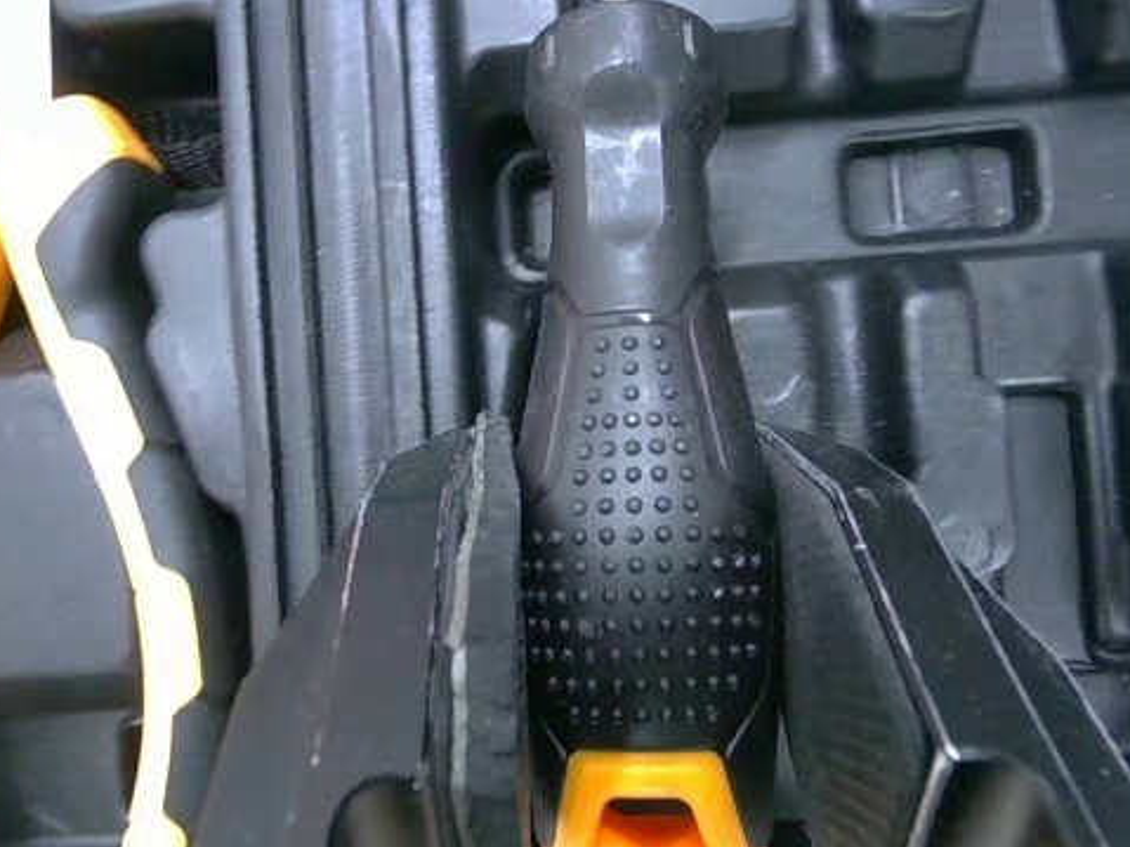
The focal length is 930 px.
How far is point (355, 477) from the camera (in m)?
0.105
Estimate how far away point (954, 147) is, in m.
0.116
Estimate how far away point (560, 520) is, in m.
0.079
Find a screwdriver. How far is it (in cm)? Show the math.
Pixel: (649, 532)
Edge pixels: (530, 395), (747, 391)
Apparent size = sqrt((747 - 530)**2 + (395 - 391)**2) = 217 px
Physical size ~ 1.9 cm
Depth = focal length * physical size / apparent size = 930 * 1.9 / 217 = 8.1 cm
